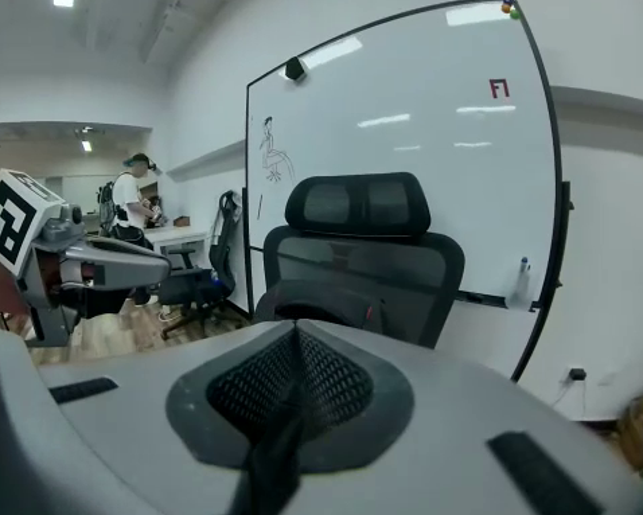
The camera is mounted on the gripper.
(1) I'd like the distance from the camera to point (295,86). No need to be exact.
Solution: It's 2 feet away.
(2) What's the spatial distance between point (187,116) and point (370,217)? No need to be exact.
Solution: That's roughly 7 feet.
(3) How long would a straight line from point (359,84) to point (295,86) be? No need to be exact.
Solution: The distance is about 1 foot.
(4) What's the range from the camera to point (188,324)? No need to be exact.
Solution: Close to 5 feet.
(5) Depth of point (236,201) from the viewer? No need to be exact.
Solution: Maybe 5 feet.
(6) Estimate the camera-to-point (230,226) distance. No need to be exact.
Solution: 5 feet from the camera.
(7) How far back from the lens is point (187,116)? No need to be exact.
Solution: 5 feet from the camera.
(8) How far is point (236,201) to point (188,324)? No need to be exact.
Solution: That's roughly 4 feet.
